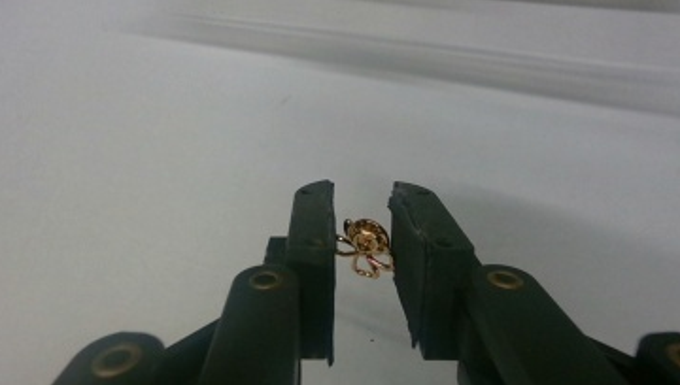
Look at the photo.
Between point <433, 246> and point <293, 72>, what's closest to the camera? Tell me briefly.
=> It's point <433, 246>.
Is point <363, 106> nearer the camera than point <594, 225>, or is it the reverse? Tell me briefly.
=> I'd say point <594, 225>.
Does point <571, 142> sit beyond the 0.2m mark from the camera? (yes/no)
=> No
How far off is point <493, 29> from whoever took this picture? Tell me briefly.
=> It's roughly 0.164m from the lens.
